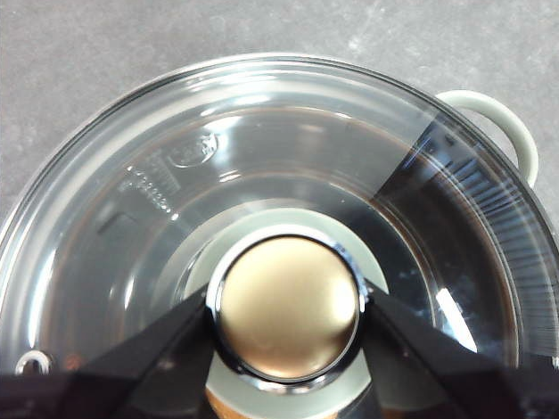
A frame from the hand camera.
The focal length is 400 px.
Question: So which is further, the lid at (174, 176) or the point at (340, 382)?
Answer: the lid at (174, 176)

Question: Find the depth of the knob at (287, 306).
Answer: 9.7 centimetres

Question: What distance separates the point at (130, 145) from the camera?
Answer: 16.2 centimetres

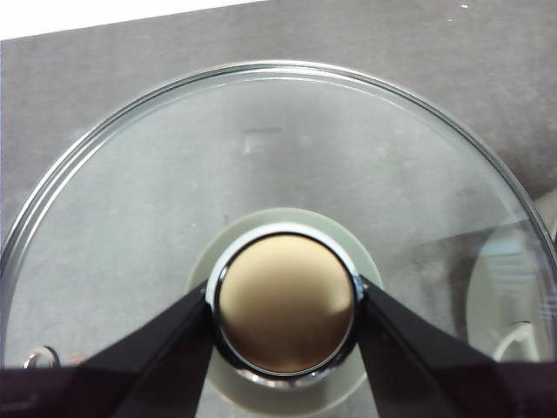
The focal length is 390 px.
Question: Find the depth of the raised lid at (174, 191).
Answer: 43.1 centimetres

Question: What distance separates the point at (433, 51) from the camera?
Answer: 47.1 centimetres

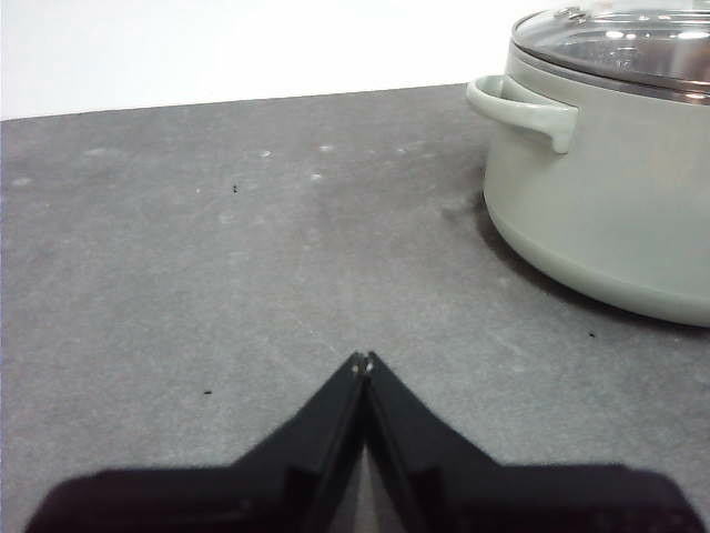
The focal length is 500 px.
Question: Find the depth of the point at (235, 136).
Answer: 58.3 centimetres

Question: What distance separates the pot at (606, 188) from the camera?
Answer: 25.7 centimetres

